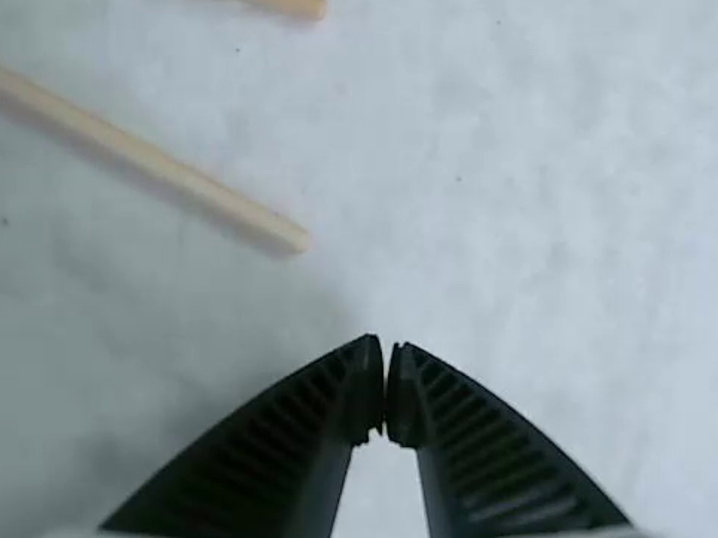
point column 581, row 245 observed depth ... 172 mm.
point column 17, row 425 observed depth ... 145 mm.
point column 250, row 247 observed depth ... 156 mm.
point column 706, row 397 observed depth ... 175 mm.
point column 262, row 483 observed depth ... 94 mm.
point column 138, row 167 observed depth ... 153 mm.
